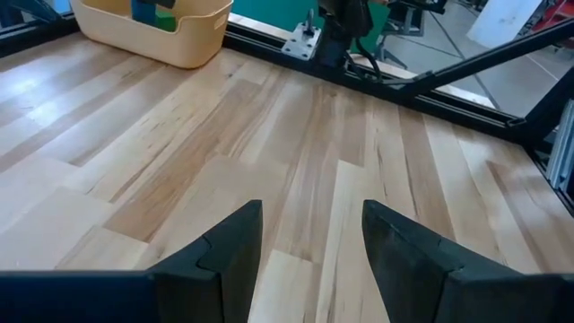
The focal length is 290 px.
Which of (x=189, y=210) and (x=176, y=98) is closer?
(x=189, y=210)

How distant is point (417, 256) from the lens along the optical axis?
0.070 metres

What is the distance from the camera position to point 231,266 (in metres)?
0.066

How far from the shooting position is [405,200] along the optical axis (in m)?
0.320

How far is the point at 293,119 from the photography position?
38.4 centimetres

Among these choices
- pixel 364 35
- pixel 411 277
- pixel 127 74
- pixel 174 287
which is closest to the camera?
pixel 174 287

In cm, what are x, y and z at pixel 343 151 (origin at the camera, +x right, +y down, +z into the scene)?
(6.8, -1.6, 35.9)

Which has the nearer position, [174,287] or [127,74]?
[174,287]

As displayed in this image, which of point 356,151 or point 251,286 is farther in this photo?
point 356,151

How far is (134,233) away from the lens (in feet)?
0.712

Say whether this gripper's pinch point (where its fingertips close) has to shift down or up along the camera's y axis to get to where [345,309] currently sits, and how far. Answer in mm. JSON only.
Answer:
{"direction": "down", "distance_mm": 88}

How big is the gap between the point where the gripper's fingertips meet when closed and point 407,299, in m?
0.043

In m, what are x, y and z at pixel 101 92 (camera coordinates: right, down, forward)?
(-0.213, -0.081, 0.328)

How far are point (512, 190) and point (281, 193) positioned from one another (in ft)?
1.067

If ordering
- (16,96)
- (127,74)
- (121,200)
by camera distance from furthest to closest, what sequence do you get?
1. (127,74)
2. (16,96)
3. (121,200)

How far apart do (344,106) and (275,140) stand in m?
0.158

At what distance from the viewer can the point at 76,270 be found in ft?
0.621

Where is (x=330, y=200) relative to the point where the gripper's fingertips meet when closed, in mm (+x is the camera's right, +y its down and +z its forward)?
(31, 17, 182)

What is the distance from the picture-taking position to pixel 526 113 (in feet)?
1.600

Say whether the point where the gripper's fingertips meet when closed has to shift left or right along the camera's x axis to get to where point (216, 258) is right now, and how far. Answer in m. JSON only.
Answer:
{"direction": "left", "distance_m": 0.026}

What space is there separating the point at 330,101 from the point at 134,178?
297 millimetres

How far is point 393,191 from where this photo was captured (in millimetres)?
325

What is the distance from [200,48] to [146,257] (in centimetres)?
29.7

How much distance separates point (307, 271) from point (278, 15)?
1.302m

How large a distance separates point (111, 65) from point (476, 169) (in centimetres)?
51.2

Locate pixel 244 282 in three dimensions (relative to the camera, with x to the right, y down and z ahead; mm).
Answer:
(-12, 32, 79)

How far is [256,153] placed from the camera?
31.6 centimetres
